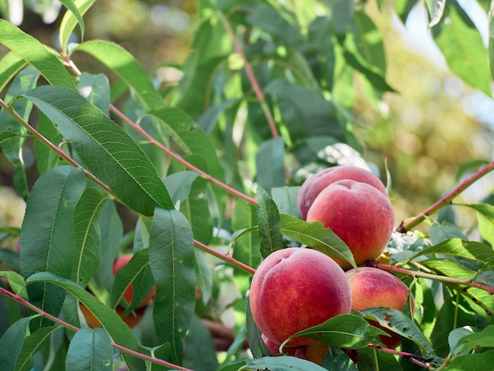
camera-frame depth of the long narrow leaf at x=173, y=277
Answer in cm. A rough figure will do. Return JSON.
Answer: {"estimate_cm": 65}
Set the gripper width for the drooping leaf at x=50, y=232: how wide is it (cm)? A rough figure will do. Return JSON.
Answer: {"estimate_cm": 4}
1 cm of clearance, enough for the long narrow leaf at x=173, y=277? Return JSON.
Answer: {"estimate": false}
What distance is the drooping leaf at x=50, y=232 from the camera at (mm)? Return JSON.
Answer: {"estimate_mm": 653}
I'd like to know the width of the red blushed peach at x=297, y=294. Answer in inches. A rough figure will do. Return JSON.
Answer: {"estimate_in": 3}
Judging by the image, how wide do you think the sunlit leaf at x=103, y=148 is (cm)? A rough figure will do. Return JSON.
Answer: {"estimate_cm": 4}
